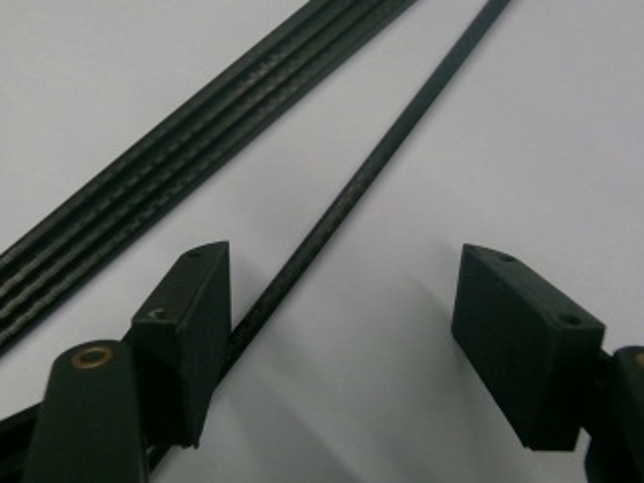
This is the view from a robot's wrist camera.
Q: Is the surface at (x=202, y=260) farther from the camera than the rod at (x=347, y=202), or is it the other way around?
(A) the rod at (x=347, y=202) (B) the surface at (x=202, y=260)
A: A
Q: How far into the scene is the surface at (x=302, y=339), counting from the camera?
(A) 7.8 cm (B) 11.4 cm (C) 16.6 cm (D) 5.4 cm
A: B
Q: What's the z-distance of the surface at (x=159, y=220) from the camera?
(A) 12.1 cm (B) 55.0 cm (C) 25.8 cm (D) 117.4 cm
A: A
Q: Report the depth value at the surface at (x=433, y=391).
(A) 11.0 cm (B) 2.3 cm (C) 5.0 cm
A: A
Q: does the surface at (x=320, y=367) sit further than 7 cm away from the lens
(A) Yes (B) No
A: A
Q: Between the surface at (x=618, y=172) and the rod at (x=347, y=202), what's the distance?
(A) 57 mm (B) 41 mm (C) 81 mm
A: C
